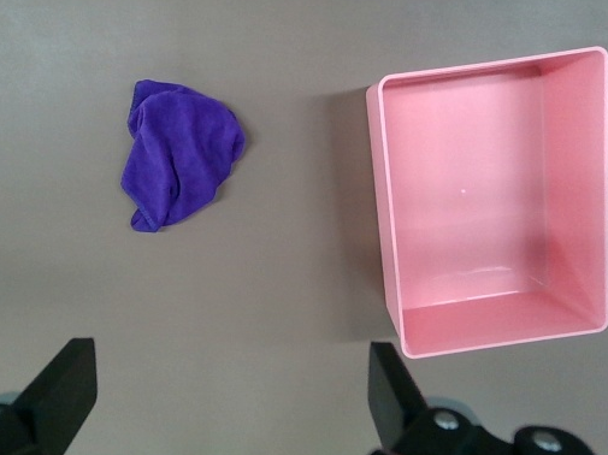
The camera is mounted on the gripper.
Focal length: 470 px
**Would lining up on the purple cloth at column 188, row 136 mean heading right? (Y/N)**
N.

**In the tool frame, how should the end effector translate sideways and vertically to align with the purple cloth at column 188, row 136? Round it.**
Left: 0.08 metres; up: 0.07 metres.

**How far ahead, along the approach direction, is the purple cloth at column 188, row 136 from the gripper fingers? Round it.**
0.39 metres.

